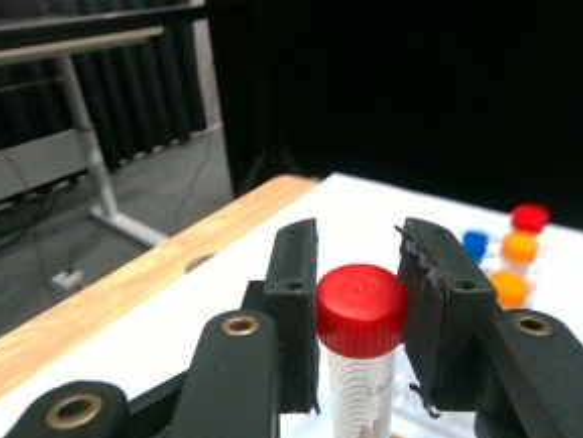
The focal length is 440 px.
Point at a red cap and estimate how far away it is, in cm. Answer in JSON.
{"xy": [362, 297], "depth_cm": 8.8}
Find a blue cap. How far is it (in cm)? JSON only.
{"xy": [475, 237], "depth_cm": 27.8}
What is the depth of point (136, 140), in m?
2.340
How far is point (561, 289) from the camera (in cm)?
41.3
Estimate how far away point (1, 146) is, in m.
1.810
